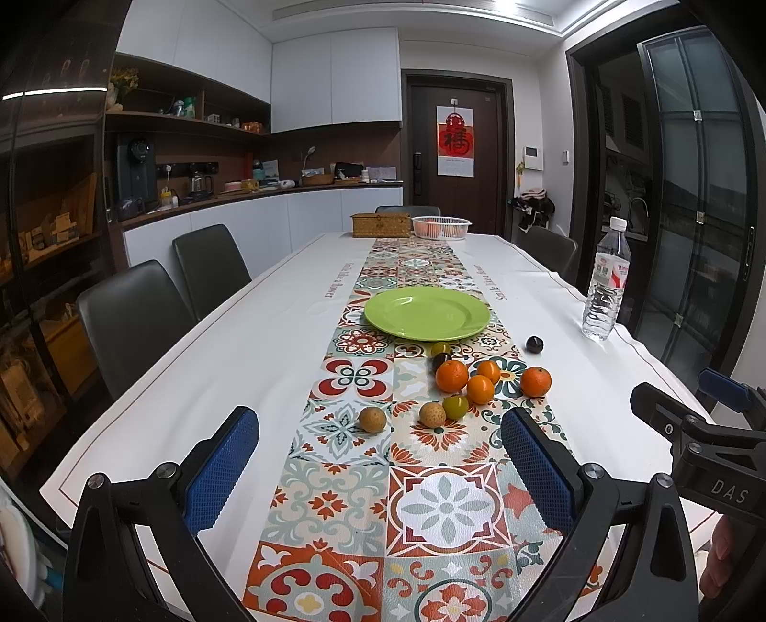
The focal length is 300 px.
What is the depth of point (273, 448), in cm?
26.4
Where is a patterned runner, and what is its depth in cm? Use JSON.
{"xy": [411, 521], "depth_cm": 19.5}
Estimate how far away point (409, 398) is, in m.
0.334
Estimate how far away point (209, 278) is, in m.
1.053
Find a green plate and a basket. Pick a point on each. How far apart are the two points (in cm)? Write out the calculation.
Green plate: pixel (421, 314), depth ≈ 52.1 cm
Basket: pixel (432, 227), depth ≈ 118.2 cm
Difference in the image plane ≈ 41.6 cm
Depth difference = 118.2 - 52.1 = 66.1 cm
Distance = sqrt(difference in the image plane^2 + depth difference^2) = sqrt(41.6^2 + 66.1^2) = 78.1 cm
